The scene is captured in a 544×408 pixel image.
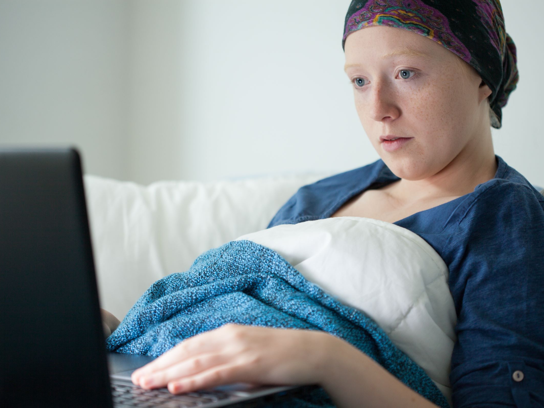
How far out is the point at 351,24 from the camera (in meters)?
0.96

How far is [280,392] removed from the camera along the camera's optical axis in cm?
53

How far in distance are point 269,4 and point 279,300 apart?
1.59 metres

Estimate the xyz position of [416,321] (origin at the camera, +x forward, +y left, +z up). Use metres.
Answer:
(0.69, -0.20, -0.16)

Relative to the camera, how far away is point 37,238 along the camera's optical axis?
1.37ft

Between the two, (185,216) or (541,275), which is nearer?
(541,275)

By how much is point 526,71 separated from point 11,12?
2008 millimetres

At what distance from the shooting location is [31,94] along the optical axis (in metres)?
2.25

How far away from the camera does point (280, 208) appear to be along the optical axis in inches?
50.6

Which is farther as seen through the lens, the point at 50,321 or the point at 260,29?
the point at 260,29

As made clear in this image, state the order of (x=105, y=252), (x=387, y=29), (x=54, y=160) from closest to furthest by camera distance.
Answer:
1. (x=54, y=160)
2. (x=387, y=29)
3. (x=105, y=252)

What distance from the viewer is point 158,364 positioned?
55cm

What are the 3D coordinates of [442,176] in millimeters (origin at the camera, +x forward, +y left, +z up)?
(1006, -339, 55)

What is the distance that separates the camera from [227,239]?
1.40 meters

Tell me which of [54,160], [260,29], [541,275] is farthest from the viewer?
[260,29]

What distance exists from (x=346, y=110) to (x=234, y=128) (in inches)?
24.6

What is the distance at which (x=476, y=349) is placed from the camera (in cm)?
68

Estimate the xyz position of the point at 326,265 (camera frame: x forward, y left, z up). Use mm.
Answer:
(719, -77, -87)

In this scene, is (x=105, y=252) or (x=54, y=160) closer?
(x=54, y=160)

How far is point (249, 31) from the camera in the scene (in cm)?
209

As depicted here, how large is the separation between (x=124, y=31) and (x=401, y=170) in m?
2.10

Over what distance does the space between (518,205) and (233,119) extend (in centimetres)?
159

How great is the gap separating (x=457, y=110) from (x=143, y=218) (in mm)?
867
